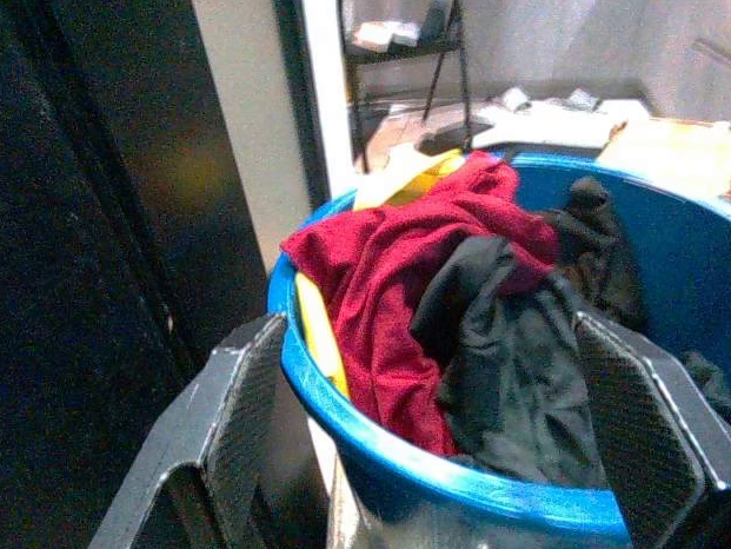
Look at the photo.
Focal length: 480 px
Quick check: how far is the clothes at [460, 308] from the surface at [233, 530] (mm)? A rough figure will do.
~200 millimetres

Estimate the camera's range to the clothes at [460, 308]. (in mm) A rough figure will do.
~264 millimetres

Quick sanity check: the surface at [539, 285] more than 200 millimetres out from the camera? (yes/no)
yes

